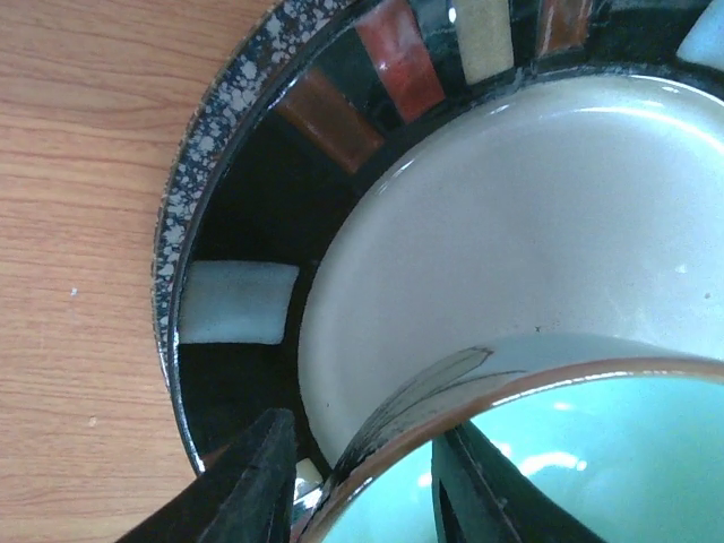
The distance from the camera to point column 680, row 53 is ten centimetres.
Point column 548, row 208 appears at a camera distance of thirteen centimetres.
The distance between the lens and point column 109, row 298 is sixteen centimetres.
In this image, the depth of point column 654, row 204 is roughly thirteen centimetres.
